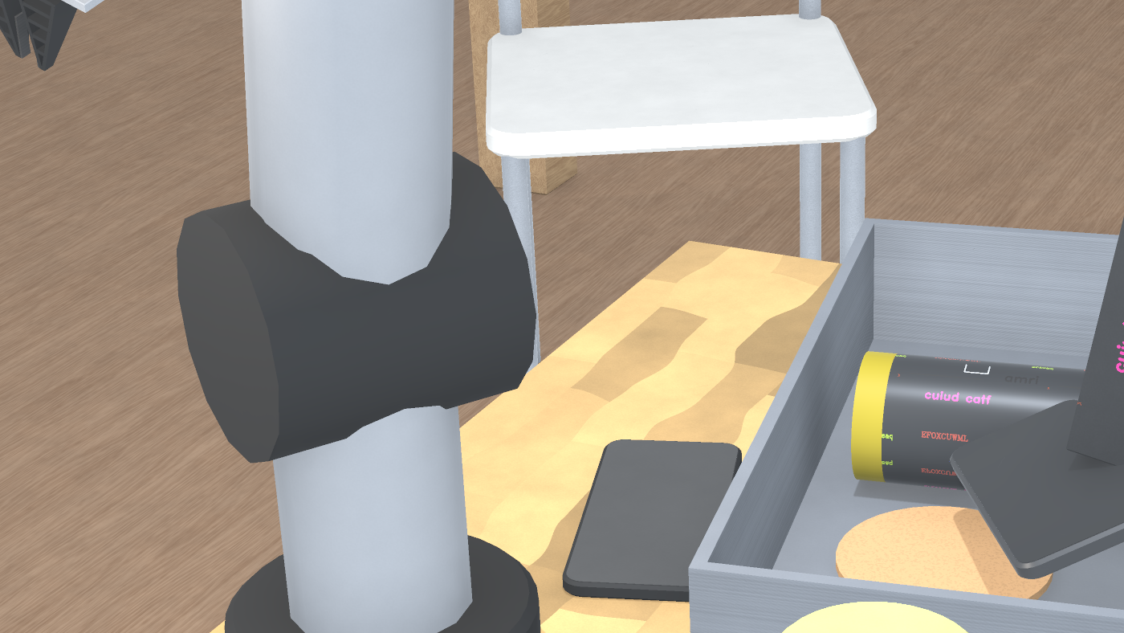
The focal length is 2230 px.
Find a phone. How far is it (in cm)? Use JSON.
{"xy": [1043, 492], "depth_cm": 98.4}
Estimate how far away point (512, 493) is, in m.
1.140
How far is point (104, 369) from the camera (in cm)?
305.0
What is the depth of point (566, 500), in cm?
113.0
